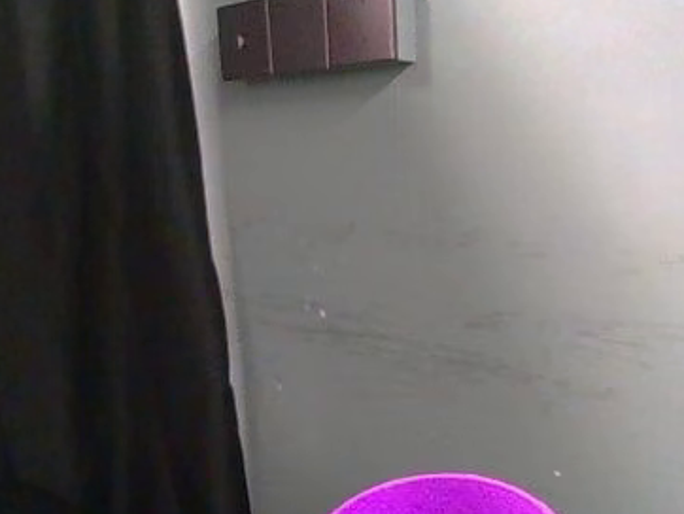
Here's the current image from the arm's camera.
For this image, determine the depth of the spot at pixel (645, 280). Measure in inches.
approximately 26.3 inches

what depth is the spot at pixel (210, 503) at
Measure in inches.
approximately 40.4 inches

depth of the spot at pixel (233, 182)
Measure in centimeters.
approximately 96.6 centimeters

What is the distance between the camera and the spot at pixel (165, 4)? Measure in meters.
approximately 0.885 meters

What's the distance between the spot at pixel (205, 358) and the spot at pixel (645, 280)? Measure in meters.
approximately 0.552 meters

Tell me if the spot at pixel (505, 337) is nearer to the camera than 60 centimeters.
no

